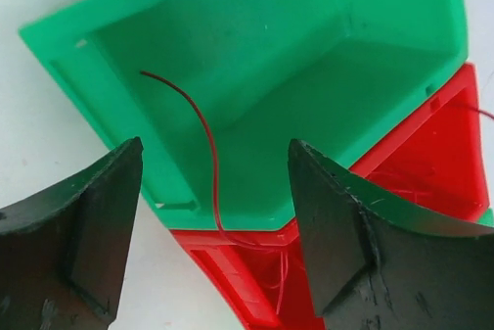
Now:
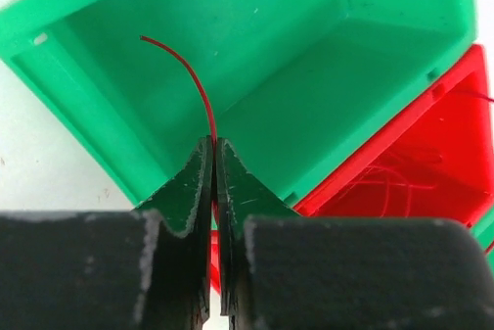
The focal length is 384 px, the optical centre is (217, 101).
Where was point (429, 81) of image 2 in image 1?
[427, 95]
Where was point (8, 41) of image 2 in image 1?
[49, 45]
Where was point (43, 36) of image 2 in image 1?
[83, 41]
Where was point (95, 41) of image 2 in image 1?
[119, 50]
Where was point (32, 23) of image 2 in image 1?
[77, 28]
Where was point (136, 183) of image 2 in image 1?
[155, 185]
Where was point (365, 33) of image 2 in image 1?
[366, 51]
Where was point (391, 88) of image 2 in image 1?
[393, 100]
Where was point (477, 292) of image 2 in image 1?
on the gripper
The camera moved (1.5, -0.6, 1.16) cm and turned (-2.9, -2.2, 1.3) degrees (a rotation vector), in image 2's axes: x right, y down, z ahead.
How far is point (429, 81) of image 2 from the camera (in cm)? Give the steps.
In image 1: (427, 95)
Lens distortion: small
Corrected for the turn = (427, 95) rotated by (2.9, 2.2, -1.3) degrees = (447, 70)
Parallax in x = 447 - 429 = 18 px
Pixels from centre = 447 - 217 = 230 px
Depth = (focal length × move right - pixels from centre × move ahead) / parallax = (384 × 1.5 - 230 × 1.16) / 18 = (576 - 266.8) / 18 = 309.2 / 18 = 17.2 cm
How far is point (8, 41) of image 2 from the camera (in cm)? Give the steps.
In image 1: (49, 45)
Lens distortion: small
Corrected for the turn = (49, 45) rotated by (2.9, 2.2, -1.3) degrees = (64, 30)
Parallax in x = 64 - 8 = 56 px
Pixels from centre = 64 - 217 = -153 px
Depth = (focal length × move right - pixels from centre × move ahead) / parallax = (384 × 1.5 - (-153) × 1.16) / 56 = (576 - (-177.48)) / 56 = 753.48 / 56 = 13.5 cm
